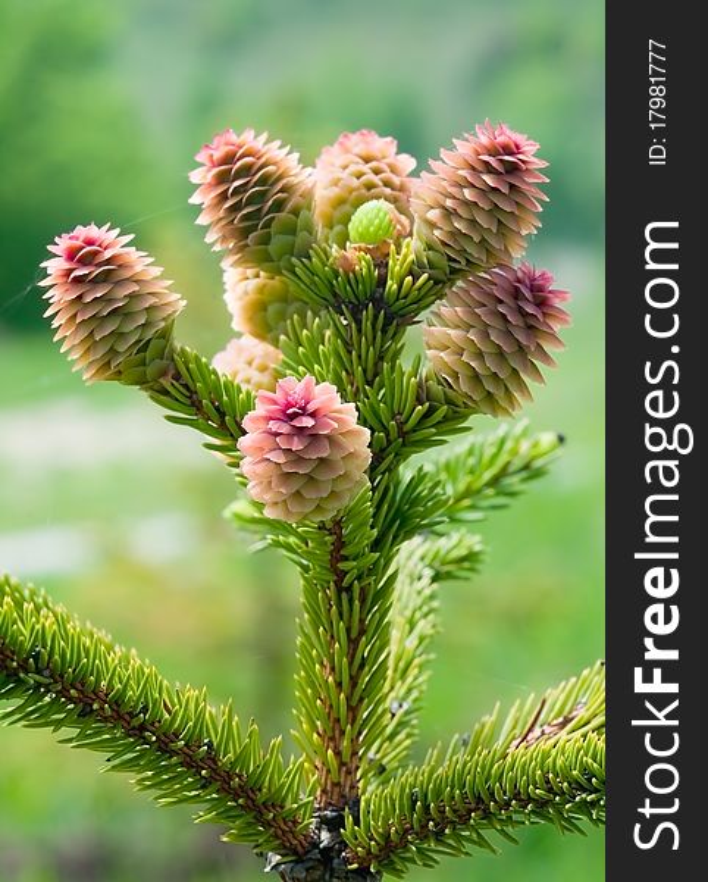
the green spruce cone at (497, 335) est. width: 31 millimetres
the spruce cone at (478, 202) est. width: 29 millimetres
the spruce branch at (492, 784) est. width: 28 millimetres
